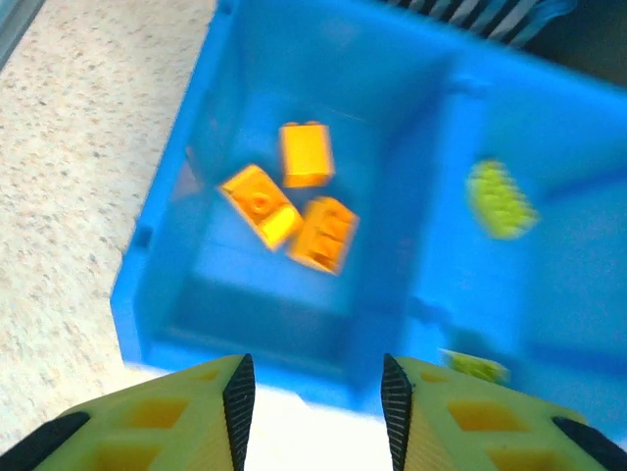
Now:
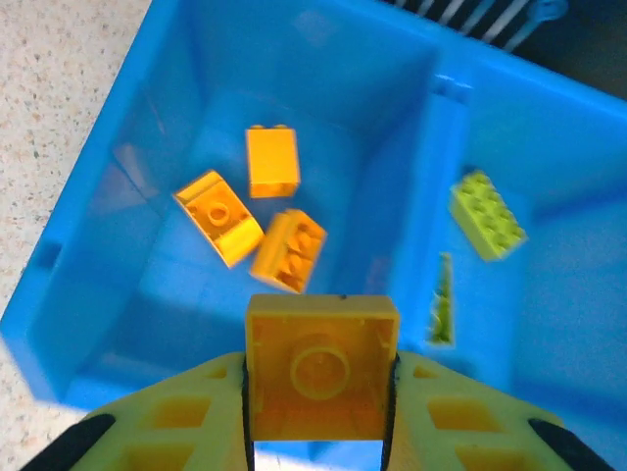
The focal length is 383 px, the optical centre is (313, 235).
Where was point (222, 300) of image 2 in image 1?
[265, 279]
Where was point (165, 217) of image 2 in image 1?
[211, 206]
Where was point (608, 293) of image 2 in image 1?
[610, 264]
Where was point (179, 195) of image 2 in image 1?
[224, 187]
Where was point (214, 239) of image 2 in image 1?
[257, 225]
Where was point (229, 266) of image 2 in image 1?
[271, 248]
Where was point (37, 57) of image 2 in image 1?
[92, 67]
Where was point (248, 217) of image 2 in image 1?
[287, 205]
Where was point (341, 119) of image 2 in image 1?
[365, 114]
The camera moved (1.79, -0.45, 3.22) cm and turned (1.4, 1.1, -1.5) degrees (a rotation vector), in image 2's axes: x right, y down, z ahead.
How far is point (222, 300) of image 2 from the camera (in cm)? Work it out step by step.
Match in image 1: (265, 279)
Lens distortion: small
Corrected for the turn = (265, 279) rotated by (-1.4, -1.1, 1.5) degrees = (256, 287)
Shift in x = 256 - 222 = 34 px
Pixels from centre = 256 - 313 = -57 px
Depth = (focal length * move right - pixels from centre * move ahead) / shift = (383 * 1.79 - (-57) * 3.22) / 34 = (685.57 - (-183.54)) / 34 = 869.11 / 34 = 25.6 cm
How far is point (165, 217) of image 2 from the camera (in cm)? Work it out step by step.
Match in image 1: (211, 206)
Lens distortion: small
Corrected for the turn = (211, 206) rotated by (-1.4, -1.1, 1.5) degrees = (204, 213)
Shift in x = 204 - 165 = 39 px
Pixels from centre = 204 - 313 = -109 px
Depth = (focal length * move right - pixels from centre * move ahead) / shift = (383 * 1.79 - (-109) * 3.22) / 39 = (685.57 - (-350.98)) / 39 = 1036.55 / 39 = 26.6 cm
